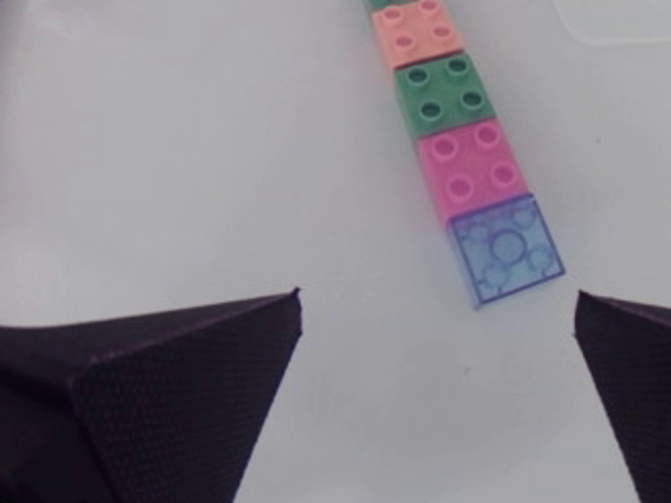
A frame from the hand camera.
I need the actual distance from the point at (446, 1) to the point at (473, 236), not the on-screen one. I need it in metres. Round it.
about 0.13 metres
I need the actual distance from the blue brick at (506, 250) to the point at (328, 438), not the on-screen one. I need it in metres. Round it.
about 0.09 metres
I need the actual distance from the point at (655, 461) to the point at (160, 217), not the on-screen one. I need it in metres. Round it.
about 0.19 metres
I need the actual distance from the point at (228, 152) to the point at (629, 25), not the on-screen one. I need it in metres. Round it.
about 0.20 metres
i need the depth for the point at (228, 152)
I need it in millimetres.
about 197 millimetres
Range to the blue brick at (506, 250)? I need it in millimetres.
about 147 millimetres
